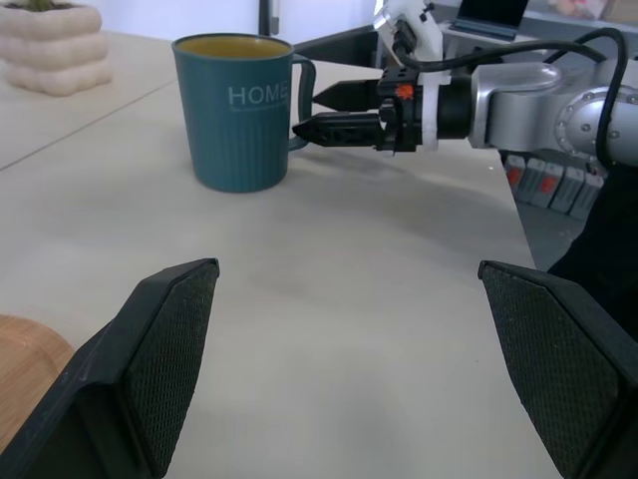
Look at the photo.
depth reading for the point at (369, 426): 162 millimeters
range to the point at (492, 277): 97 millimeters
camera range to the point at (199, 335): 91 millimeters
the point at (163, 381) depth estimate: 70 millimeters
